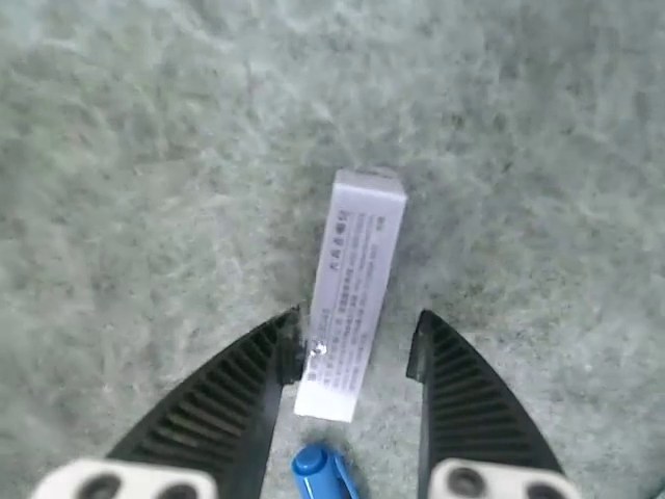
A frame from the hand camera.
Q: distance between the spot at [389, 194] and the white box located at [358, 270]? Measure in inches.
Approx. 0.8 inches
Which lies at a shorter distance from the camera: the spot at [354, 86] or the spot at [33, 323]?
The spot at [354, 86]
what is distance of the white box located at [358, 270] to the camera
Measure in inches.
Approx. 4.3 inches
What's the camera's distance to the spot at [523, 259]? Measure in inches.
Approx. 4.7 inches
